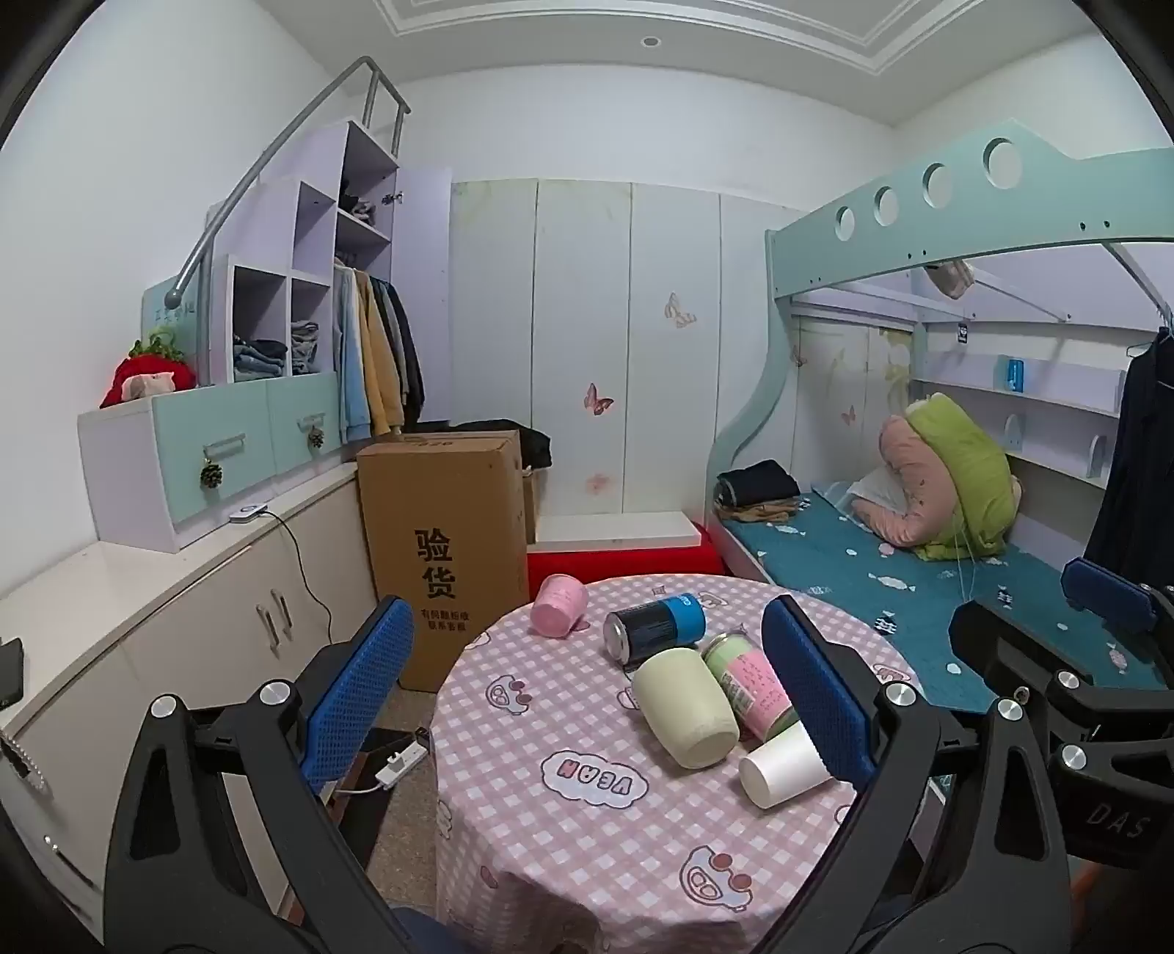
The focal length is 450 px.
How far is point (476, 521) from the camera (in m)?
1.199
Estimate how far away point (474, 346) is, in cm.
177.9
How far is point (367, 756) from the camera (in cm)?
101.2
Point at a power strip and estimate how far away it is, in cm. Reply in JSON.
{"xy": [400, 764], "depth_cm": 98.8}
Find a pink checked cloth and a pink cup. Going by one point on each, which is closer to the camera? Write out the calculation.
Pink checked cloth: pixel (588, 845), depth ≈ 26.1 cm
Pink cup: pixel (560, 604), depth ≈ 55.4 cm
Depths: 26.1 < 55.4
Closer: pink checked cloth
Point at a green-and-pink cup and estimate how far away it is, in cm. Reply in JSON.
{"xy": [749, 683], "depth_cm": 37.4}
